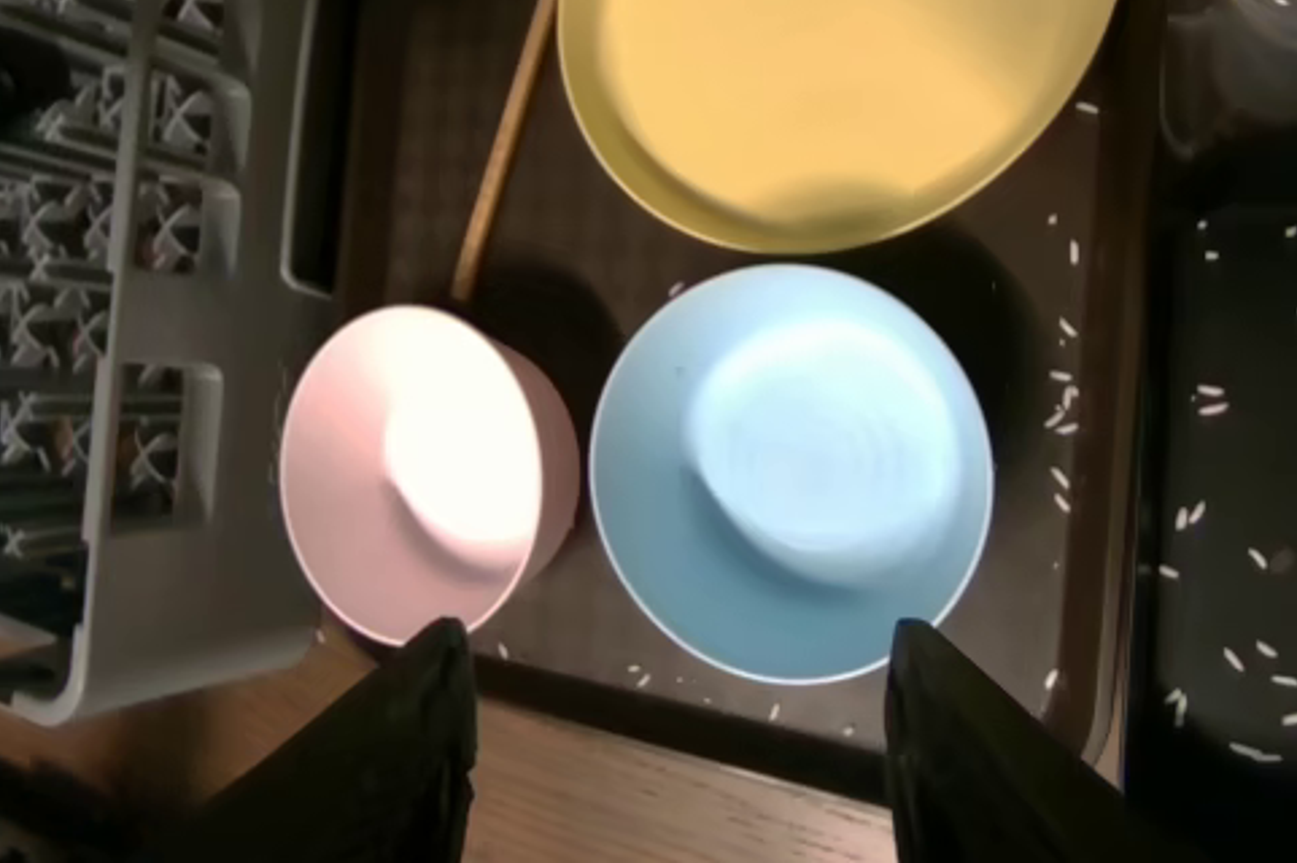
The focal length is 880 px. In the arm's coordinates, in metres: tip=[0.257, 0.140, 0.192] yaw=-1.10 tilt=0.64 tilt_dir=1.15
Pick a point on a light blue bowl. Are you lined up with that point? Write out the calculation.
Light blue bowl: at (794, 462)
Where the gripper would land if lowered vertically: (938, 520)
Gap right in the image ≈ -0.047 m
Gap up in the image ≈ 0.017 m
Image right, in the arm's axes = (cos(yaw), sin(yaw)) = (cos(-1.10), sin(-1.10)) = (0.454, -0.891)
Image up, in the arm's axes = (-sin(yaw), cos(yaw)) = (0.891, 0.454)
Move = gap right * image right + gap up * image up = -0.047 * (0.454, -0.891) + 0.017 * (0.891, 0.454) = (-0.006, 0.050) m
New position = tip + move = (0.257, 0.140) + (-0.006, 0.050) = (0.251, 0.190) m
Distance to move = sqrt((-0.006)^2 + 0.050^2) = 0.050 m
Lined up (within 0.02 m)? 0.050 >= 0.02, so no
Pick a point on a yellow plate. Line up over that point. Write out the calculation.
Yellow plate: at (829, 41)
Where the gripper would land if lowered vertically: (938, 520)
Gap right in the image ≈ -0.034 m
Gap up in the image ≈ 0.158 m
Image right, in the arm's axes = (cos(yaw), sin(yaw)) = (cos(-1.10), sin(-1.10)) = (0.454, -0.891)
Image up, in the arm's axes = (-sin(yaw), cos(yaw)) = (0.891, 0.454)
Move = gap right * image right + gap up * image up = -0.034 * (0.454, -0.891) + 0.158 * (0.891, 0.454) = (0.125, 0.102) m
New position = tip + move = (0.257, 0.140) + (0.125, 0.102) = (0.382, 0.242) m
Distance to move = sqrt(0.125^2 + 0.102^2) = 0.161 m
Lined up to begin with (within 0.02 m)? 0.161 >= 0.02, so no
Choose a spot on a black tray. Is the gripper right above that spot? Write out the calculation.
Black tray: at (589, 260)
Where the gripper would land if lowered vertically: (938, 520)
Gap right in the image ≈ -0.128 m
Gap up in the image ≈ 0.091 m
Image right, in the arm's axes = (cos(yaw), sin(yaw)) = (cos(-1.10), sin(-1.10)) = (0.454, -0.891)
Image up, in the arm's axes = (-sin(yaw), cos(yaw)) = (0.891, 0.454)
Move = gap right * image right + gap up * image up = -0.128 * (0.454, -0.891) + 0.091 * (0.891, 0.454) = (0.023, 0.155) m
New position = tip + move = (0.257, 0.140) + (0.023, 0.155) = (0.280, 0.295) m
Distance to move = sqrt(0.023^2 + 0.155^2) = 0.157 m
Lined up (within 0.02 m)? 0.157 >= 0.02, so no
